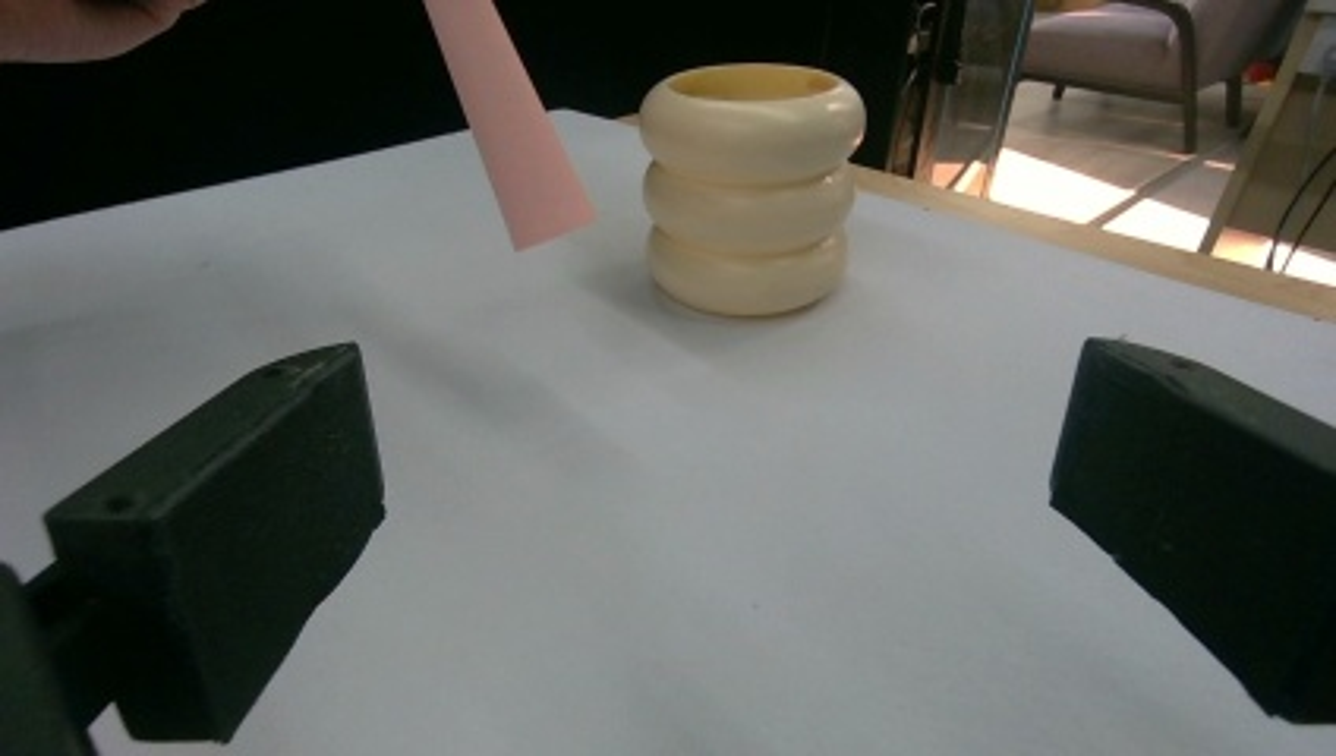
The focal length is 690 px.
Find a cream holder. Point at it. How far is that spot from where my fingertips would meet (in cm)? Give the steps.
Where the fingertips would meet: at (721, 417), depth ≈ 11.2 cm
Cream holder: at (748, 124), depth ≈ 27.8 cm
Ahead = object depth − fingertip depth = 27.8 − 11.2 = 16.6 cm
Right of the fingertips ≈ 2.4 cm
Down from the fingertips ≈ -11.0 cm
Distance = √(ahead² + right² + down²) = √(16.6² + 2.4² + (-11.0)²) = 20.1 cm
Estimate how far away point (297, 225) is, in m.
0.446
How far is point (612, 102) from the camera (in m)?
1.067
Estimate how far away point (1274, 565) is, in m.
0.065
